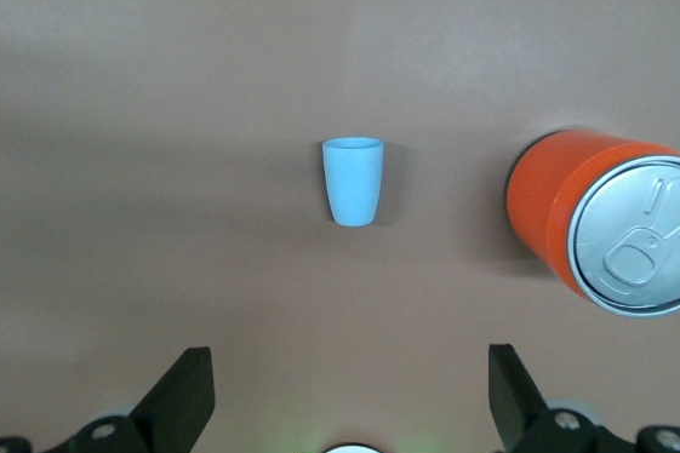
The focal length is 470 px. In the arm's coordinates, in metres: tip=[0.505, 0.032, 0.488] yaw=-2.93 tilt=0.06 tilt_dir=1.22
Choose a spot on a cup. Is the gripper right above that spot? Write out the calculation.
Cup: pixel (350, 159)
Going straight down, the gripper lands at: (381, 171)
Gap right in the picture ≈ -0.037 m
Gap up in the picture ≈ 0.019 m
Picture right, in the arm's axes = (cos(yaw), sin(yaw)) = (cos(-2.93), sin(-2.93)) = (-0.978, -0.210)
Picture up, in the arm's axes = (-sin(yaw), cos(yaw)) = (0.210, -0.978)
Move = gap right · picture right + gap up · picture up = -0.037 · (-0.978, -0.210) + 0.019 · (0.210, -0.978) = (0.040, -0.011) m
Target = tip + move = (0.505, 0.032) + (0.040, -0.011) = (0.545, 0.021) m
Distance to move = √(0.040² + (-0.011)²) = 0.041 m
Lined up (within 0.02 m)? 0.041 ≥ 0.02, so no
